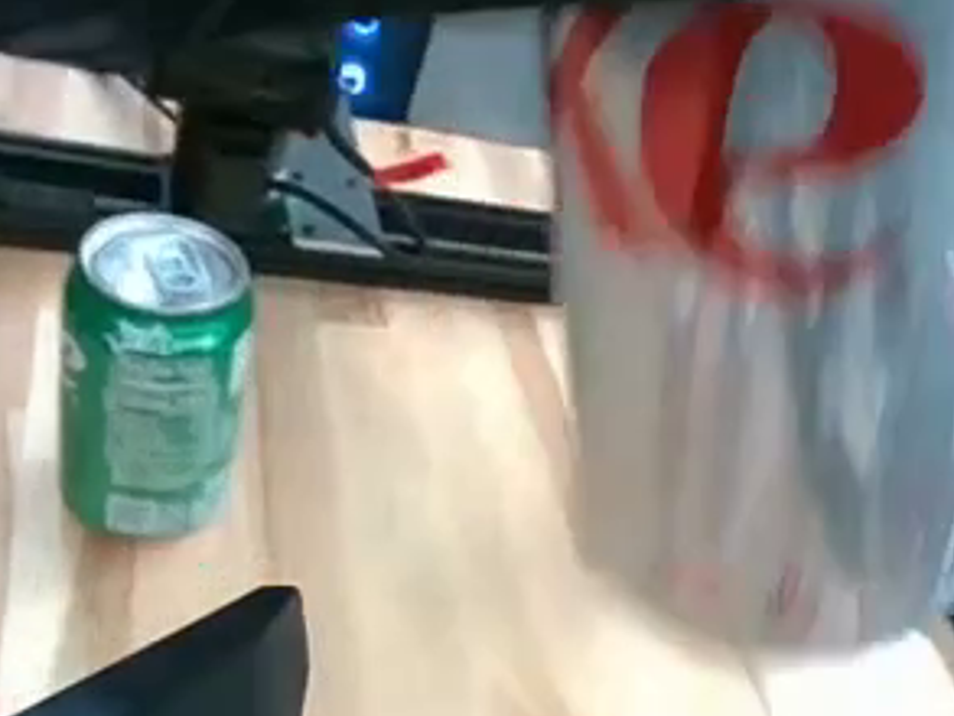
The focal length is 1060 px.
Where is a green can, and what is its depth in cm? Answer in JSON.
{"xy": [154, 330], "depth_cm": 35.1}
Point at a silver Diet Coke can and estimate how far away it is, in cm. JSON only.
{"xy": [828, 131], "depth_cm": 10.1}
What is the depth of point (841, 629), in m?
0.14
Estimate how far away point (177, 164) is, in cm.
53.9
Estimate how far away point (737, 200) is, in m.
0.11
